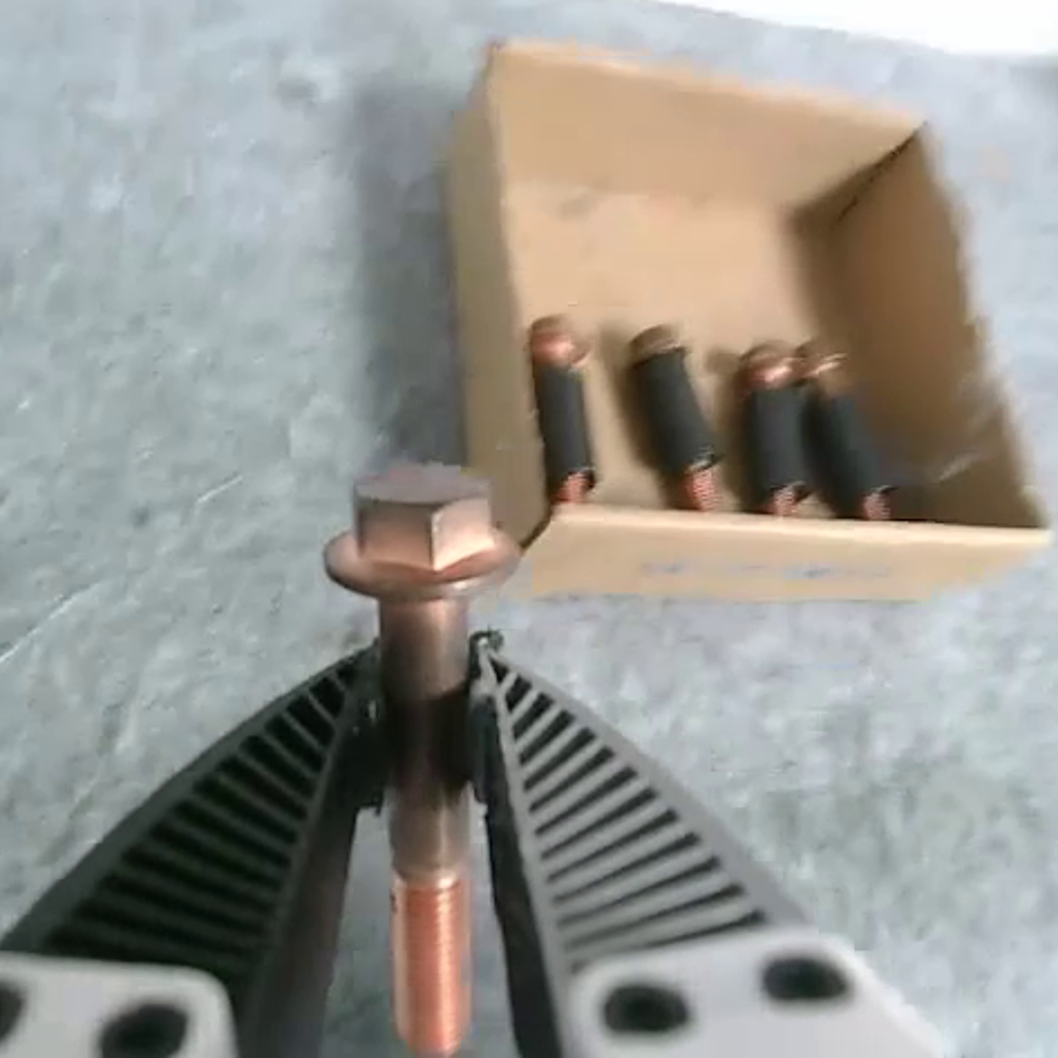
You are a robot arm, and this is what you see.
how wide would u say the cardboard box is
16.1cm.
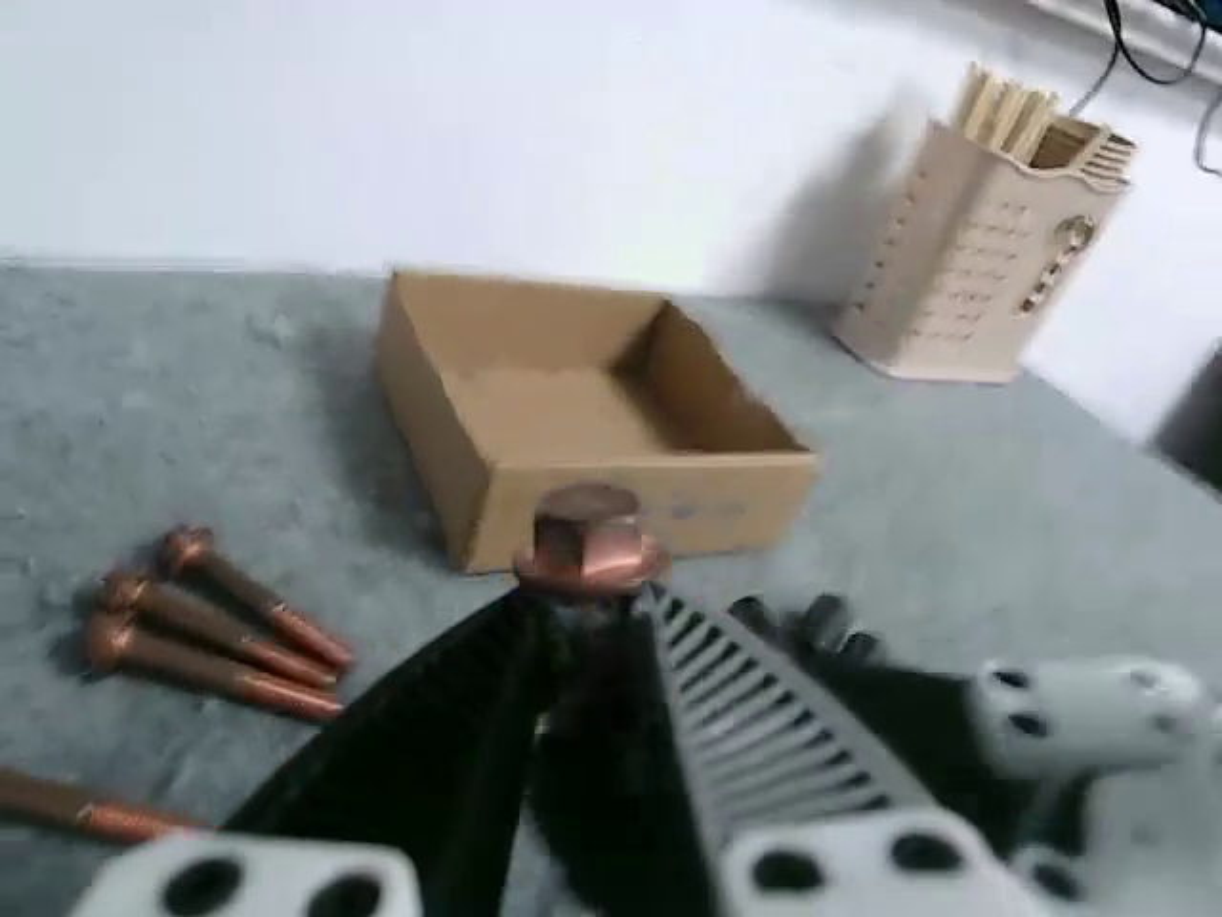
how wide would u say the slotted beige holder is
14.2cm.
